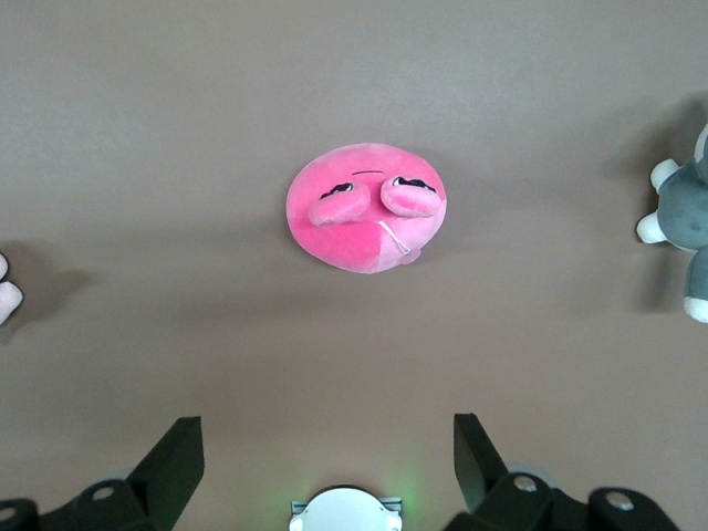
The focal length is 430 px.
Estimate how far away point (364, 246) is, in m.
0.464
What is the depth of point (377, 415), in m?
0.670
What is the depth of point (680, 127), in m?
0.553
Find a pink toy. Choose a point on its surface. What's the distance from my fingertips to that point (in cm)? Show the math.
Where the fingertips would meet: at (328, 423), depth ≈ 16.4 cm
Pink toy: at (367, 204), depth ≈ 40.2 cm
Forward = object depth - fingertip depth = 40.2 - 16.4 = 23.8 cm
Right of the fingertips ≈ 2.1 cm
Down from the fingertips ≈ -11.9 cm
Straight-line distance = √(forward² + right² + down²) = √(23.8² + 2.1² + (-11.9)²) = 26.7 cm
